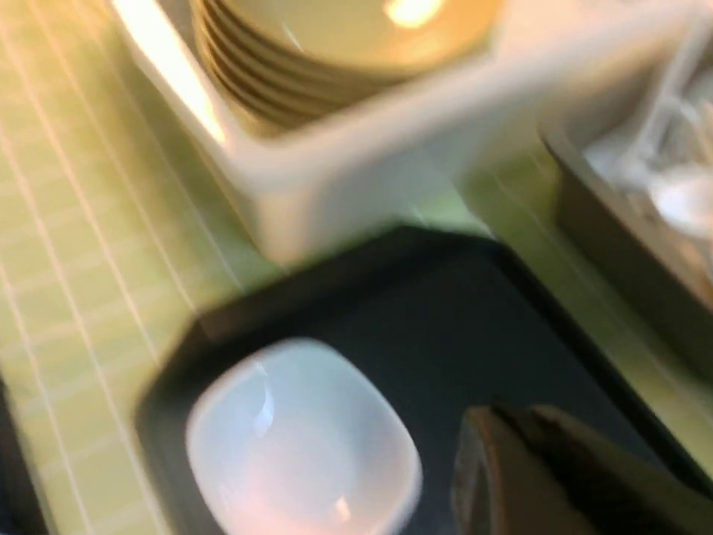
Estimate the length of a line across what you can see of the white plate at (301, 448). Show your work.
Physical span ≈ 13.7 cm
Edges: (186, 436), (411, 436)
Span in the image = 411 - 186 = 225 px
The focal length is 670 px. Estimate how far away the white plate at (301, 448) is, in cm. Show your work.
Depth = focal length · physical span / span in the image = 670 · 13.7 / 225 = 40.8 cm
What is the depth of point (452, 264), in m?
0.47
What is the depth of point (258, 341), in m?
0.45
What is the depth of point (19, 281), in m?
0.49
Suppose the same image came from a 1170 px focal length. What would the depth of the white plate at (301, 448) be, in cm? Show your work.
Depth = focal length · physical span / span in the image = 1170 · 13.7 / 225 = 71.2 cm
